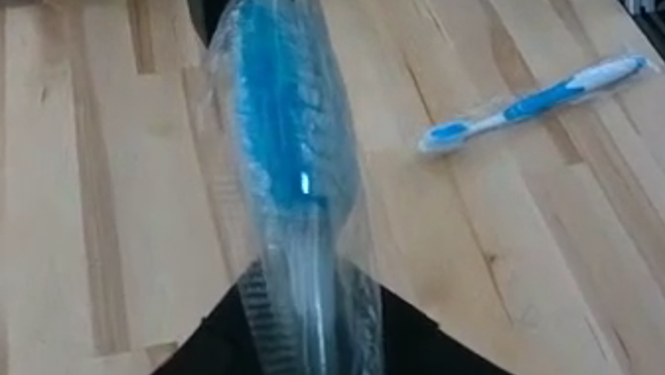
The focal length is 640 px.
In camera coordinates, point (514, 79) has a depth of 45.2 centimetres.
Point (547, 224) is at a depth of 39.5 centimetres.
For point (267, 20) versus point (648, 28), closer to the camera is point (267, 20).
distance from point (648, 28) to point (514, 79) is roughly 12.1 centimetres
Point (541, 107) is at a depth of 43.6 centimetres.
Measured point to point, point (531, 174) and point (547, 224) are 3.4 centimetres apart.
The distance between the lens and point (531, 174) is 41.2 centimetres.
